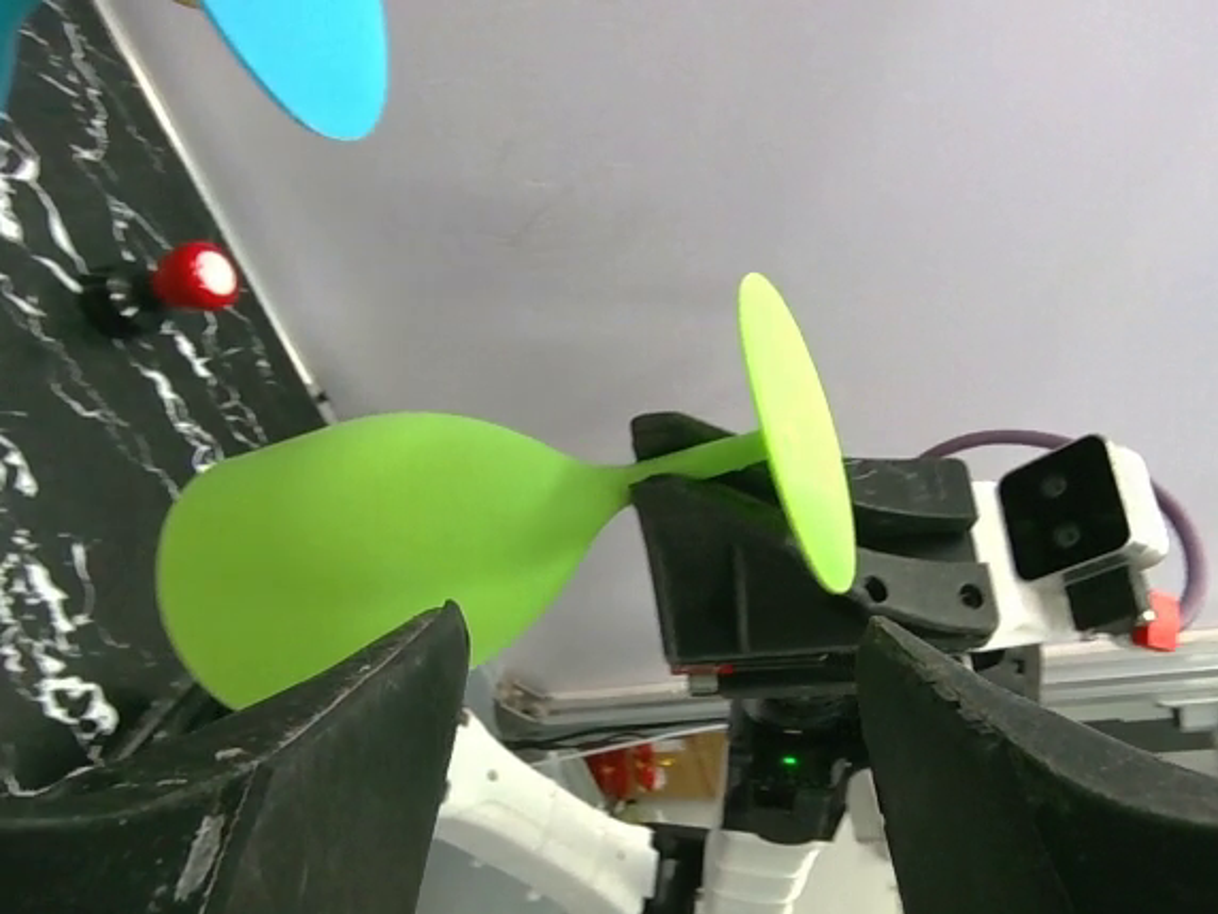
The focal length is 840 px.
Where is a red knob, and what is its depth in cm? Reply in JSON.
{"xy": [196, 275], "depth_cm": 43.6}
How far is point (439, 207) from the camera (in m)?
0.563
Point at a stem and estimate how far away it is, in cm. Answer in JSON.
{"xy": [712, 459], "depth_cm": 20.1}
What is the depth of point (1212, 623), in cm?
65.7
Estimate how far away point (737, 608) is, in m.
0.240
